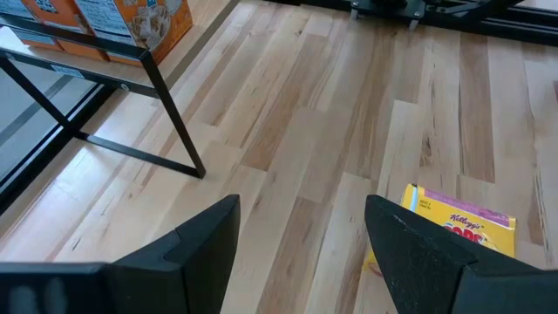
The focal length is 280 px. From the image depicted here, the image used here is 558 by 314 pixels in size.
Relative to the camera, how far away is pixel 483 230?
0.596ft

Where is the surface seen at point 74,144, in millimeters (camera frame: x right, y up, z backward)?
(-282, 21, -382)

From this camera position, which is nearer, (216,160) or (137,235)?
(137,235)

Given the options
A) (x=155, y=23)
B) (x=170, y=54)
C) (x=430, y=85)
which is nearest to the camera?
(x=155, y=23)

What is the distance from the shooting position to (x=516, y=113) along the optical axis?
0.397m

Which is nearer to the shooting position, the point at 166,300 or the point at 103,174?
the point at 166,300

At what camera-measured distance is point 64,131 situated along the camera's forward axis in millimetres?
376

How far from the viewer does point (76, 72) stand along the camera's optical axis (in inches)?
9.73

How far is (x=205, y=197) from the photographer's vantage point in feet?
1.104

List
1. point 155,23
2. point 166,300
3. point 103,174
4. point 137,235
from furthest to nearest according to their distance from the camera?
1. point 103,174
2. point 137,235
3. point 155,23
4. point 166,300

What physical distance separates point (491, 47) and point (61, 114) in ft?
2.184

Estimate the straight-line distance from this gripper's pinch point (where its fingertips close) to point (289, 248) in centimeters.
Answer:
20.8

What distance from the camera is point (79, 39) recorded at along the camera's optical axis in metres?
0.209

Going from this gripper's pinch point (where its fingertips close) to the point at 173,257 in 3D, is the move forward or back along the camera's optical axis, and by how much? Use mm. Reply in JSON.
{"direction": "back", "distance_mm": 49}

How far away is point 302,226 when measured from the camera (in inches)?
12.44

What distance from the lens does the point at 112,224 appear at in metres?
0.320

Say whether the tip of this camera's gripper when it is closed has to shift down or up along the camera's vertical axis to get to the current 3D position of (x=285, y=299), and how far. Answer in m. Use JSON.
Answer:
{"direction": "down", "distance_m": 0.118}

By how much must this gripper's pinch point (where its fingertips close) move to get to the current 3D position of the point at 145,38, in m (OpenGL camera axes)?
(-0.115, 0.113, -0.108)

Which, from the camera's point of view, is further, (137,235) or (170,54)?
(137,235)

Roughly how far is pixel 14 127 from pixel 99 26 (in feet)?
0.967

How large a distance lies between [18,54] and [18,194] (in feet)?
0.595

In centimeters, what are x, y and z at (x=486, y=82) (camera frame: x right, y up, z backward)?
(31.7, 12.0, -43.2)

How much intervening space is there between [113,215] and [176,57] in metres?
0.202

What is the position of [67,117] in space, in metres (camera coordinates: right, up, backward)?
(-0.289, 0.058, -0.379)

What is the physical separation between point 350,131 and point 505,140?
0.670 feet

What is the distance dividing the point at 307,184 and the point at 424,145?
16.7 centimetres

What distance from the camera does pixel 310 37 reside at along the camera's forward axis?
1.643ft
